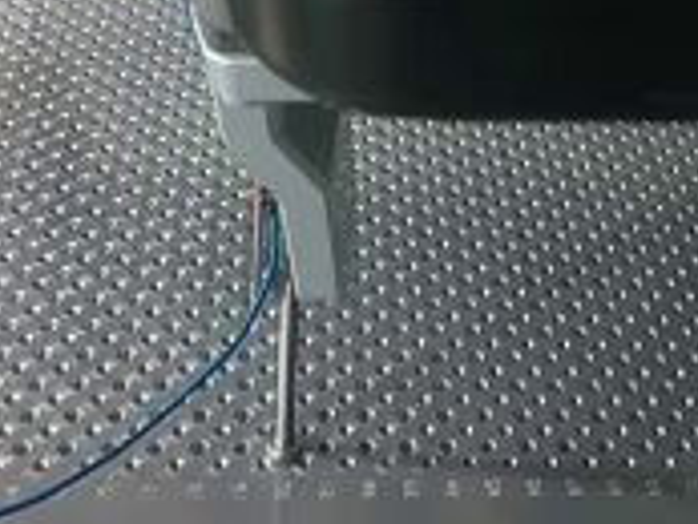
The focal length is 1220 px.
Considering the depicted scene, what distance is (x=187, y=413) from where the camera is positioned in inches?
24.17

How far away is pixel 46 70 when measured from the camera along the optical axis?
81.9 cm

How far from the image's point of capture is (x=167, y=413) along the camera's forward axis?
23.97 inches

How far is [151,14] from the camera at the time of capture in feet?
2.888

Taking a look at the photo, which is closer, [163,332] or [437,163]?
[163,332]

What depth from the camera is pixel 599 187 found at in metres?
0.765

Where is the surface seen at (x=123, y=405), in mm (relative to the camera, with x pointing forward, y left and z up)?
(615, 109, -69)

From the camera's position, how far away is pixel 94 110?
2.590 ft

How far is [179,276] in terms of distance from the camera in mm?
685

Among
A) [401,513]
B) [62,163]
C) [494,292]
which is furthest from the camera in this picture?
[62,163]

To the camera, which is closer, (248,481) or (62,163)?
(248,481)

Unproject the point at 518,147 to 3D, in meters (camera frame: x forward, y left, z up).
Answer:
(0.791, -0.110, 0.075)

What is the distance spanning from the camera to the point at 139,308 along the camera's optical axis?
0.665 metres

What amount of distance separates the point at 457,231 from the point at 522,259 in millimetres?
43

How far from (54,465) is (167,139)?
0.831 feet

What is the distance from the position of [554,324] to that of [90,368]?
9.66 inches

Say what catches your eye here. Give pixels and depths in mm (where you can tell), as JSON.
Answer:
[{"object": "slim post", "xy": [284, 380], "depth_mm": 564}, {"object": "cable", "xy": [175, 405]}]

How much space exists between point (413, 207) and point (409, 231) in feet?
0.075
